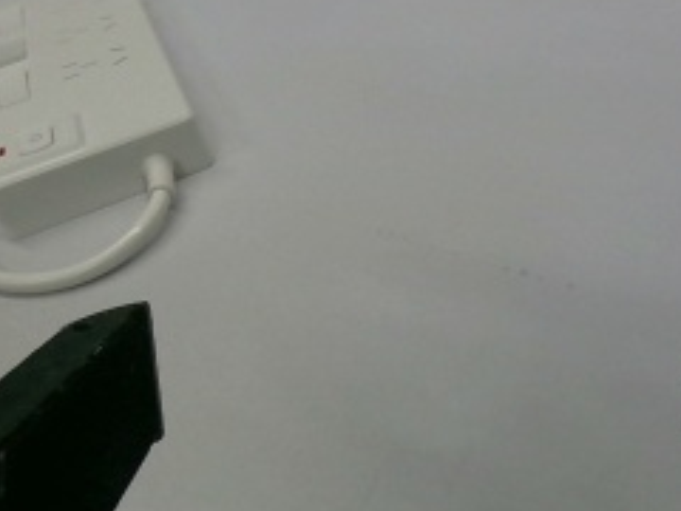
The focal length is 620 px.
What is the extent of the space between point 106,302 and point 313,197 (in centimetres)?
8.3

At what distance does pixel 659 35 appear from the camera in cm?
27.8

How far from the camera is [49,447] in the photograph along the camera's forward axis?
0.219 feet

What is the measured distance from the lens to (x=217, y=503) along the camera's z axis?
0.513 feet

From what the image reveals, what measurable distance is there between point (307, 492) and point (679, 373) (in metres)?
0.103

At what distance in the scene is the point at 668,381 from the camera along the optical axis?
15.7 centimetres

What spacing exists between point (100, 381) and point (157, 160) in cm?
18.4

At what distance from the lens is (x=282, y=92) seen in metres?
0.298

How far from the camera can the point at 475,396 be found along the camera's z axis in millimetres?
165

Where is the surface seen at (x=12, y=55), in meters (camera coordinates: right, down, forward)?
(-0.163, -0.100, 0.319)

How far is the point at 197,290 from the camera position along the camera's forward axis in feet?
0.698

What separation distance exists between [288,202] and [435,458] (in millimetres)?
119

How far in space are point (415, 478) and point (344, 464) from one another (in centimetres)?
1.9

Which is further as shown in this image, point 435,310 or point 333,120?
point 333,120

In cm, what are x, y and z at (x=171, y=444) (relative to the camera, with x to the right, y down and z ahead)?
(-4.7, 5.3, 17.2)

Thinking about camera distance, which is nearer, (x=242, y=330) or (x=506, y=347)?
(x=506, y=347)

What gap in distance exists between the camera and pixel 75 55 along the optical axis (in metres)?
0.307

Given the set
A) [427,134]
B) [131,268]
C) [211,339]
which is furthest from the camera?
[427,134]

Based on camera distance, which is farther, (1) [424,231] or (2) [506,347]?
(1) [424,231]

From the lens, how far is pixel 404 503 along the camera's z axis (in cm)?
14.8

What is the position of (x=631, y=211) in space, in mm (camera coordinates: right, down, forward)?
(98, -15, 203)

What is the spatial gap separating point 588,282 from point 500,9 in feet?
0.629

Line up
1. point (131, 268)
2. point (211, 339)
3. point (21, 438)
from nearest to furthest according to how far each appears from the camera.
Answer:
point (21, 438)
point (211, 339)
point (131, 268)
